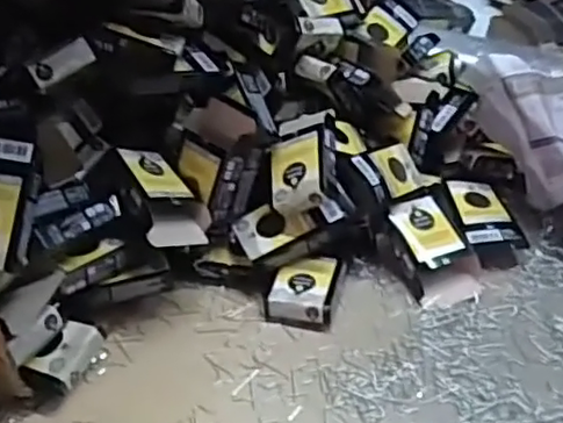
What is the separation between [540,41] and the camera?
33.88 inches

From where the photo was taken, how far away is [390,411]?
494 millimetres

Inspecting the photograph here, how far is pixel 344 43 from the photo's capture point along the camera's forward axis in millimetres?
701

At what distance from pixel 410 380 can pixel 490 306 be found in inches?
4.24

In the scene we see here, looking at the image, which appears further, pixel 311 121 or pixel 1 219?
pixel 311 121

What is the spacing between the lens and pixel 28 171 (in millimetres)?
463

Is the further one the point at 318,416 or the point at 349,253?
the point at 349,253

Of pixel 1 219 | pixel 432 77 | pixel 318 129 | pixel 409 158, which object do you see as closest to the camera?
pixel 1 219

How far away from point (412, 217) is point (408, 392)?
0.164 m

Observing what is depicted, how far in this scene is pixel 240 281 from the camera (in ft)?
1.964

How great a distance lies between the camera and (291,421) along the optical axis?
0.488 metres

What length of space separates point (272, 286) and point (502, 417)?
0.203 metres

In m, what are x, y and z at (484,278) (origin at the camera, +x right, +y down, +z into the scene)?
(0.177, 0.058, 0.600)

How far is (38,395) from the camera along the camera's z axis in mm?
498

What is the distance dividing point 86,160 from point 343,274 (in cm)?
24.3

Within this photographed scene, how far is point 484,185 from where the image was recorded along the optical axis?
66.7 cm

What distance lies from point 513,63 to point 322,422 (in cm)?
37.1

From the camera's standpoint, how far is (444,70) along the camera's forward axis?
751mm

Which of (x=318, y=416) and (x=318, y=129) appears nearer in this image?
(x=318, y=416)

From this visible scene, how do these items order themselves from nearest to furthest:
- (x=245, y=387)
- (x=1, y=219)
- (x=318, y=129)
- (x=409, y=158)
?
(x=1, y=219) < (x=245, y=387) < (x=318, y=129) < (x=409, y=158)

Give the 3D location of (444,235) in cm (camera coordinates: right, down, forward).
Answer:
(14.1, 2.1, 60.0)

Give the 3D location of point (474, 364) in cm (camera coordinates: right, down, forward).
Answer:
(14.7, 11.6, 52.5)

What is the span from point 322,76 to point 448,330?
25.9 centimetres
